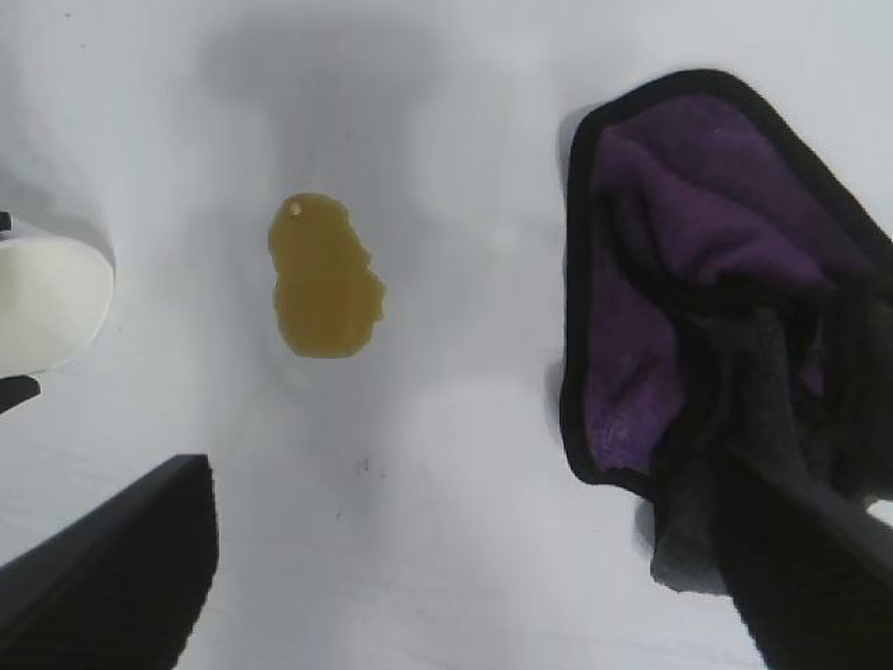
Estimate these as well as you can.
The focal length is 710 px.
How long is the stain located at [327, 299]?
7.0 cm

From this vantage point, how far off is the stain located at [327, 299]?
30.8 cm

